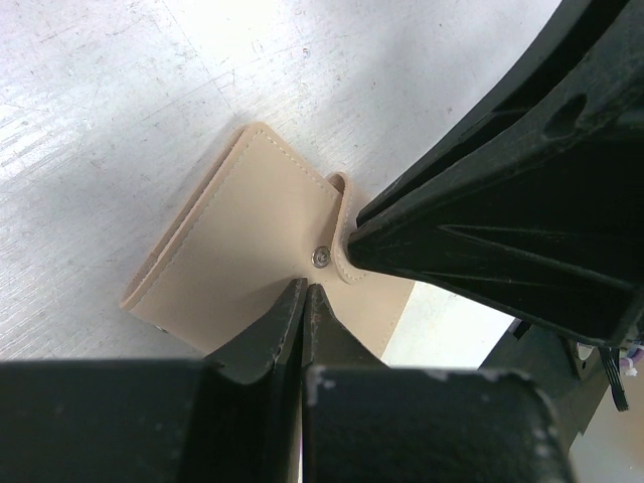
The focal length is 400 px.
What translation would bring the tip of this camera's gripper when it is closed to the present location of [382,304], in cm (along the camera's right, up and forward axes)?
(3.2, -0.8, 2.3)

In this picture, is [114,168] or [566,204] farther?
[114,168]

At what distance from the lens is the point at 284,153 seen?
14.0 centimetres

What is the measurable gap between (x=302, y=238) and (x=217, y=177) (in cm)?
3.8

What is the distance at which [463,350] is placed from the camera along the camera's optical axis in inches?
9.23

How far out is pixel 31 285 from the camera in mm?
116

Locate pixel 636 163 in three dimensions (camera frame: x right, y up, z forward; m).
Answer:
(0.062, 0.016, 0.077)

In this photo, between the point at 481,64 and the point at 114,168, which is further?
the point at 481,64

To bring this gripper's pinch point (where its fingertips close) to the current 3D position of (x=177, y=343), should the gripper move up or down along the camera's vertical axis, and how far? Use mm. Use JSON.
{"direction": "down", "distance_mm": 18}

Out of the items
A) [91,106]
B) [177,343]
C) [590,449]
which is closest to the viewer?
[91,106]

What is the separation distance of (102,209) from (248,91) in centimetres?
6.6

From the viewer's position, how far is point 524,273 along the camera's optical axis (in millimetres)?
113

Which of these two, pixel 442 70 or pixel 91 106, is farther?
pixel 442 70

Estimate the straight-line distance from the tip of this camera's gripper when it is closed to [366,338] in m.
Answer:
0.041

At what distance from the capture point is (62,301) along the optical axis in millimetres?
121

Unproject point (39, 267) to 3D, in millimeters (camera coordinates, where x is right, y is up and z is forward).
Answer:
(-84, -6, 117)

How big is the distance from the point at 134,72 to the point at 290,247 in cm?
7.7

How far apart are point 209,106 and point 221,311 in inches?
2.84

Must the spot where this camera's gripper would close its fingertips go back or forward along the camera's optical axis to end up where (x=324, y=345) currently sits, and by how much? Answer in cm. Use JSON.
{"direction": "back", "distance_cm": 6.4}

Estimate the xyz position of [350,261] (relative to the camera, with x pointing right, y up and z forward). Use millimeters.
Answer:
(11, -5, 137)

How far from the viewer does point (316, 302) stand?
11.9 centimetres

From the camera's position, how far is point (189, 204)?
13.9 centimetres

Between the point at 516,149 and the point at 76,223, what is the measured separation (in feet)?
0.406

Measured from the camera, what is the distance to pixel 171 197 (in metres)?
0.136

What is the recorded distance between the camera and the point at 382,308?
0.173 m

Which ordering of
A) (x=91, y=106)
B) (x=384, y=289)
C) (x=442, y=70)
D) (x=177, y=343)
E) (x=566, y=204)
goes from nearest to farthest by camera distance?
1. (x=566, y=204)
2. (x=91, y=106)
3. (x=177, y=343)
4. (x=384, y=289)
5. (x=442, y=70)
